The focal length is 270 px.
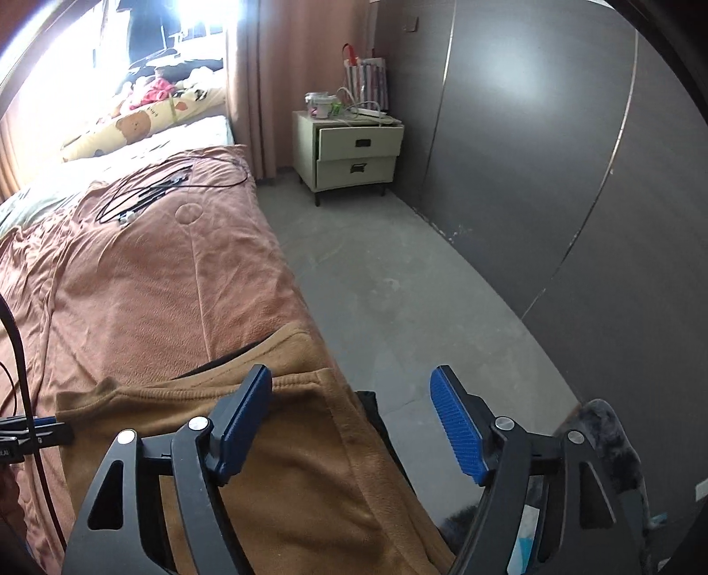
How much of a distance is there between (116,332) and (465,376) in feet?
3.093

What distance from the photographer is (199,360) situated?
0.293 meters

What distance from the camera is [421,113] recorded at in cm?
123.5

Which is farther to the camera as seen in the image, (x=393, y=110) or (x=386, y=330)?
(x=393, y=110)

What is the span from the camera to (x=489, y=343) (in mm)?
966

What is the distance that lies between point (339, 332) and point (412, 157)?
3.656 feet

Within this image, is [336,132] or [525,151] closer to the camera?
[525,151]

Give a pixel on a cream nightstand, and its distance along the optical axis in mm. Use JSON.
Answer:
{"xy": [354, 155], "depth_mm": 1302}

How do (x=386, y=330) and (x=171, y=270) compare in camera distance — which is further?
(x=386, y=330)

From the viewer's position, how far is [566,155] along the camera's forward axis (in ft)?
2.402

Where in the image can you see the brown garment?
(288,442)

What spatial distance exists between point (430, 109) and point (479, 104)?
0.308 m

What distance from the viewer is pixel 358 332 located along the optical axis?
3.105 ft

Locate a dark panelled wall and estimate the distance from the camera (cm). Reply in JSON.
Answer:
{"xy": [575, 177], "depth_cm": 73.7}

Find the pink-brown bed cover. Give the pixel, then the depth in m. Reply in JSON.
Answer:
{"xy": [155, 288], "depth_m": 0.361}

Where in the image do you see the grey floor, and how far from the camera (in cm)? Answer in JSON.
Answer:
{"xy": [398, 288], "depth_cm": 111.6}

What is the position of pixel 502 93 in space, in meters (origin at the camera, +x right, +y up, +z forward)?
(0.635, 0.894, 0.824)

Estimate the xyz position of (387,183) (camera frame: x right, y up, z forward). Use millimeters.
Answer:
(209, 749, 1666)

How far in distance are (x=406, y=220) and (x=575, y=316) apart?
39.39 inches

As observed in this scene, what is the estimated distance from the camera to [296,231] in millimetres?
1320

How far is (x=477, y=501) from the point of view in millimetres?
569

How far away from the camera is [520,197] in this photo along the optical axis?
99.4 cm
